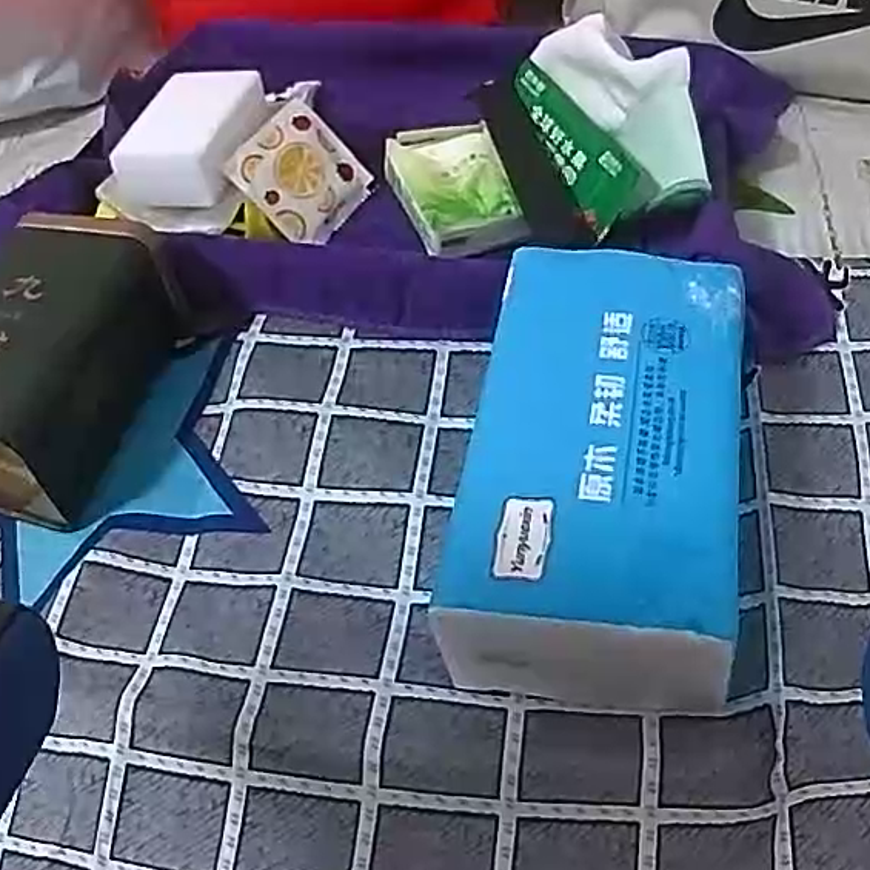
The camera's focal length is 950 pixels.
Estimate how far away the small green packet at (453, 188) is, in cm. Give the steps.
Real size: about 5.2 cm
Endpoints: (403, 208), (504, 169)
Apparent size = sqrt((504 - 403)^2 + (208 - 169)^2) = 108 px
Depth = focal length * real size / apparent size = 950 * 5.2 / 108 = 45.7 cm
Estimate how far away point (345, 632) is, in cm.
31.4
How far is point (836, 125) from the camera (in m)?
0.497
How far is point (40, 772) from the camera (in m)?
0.281
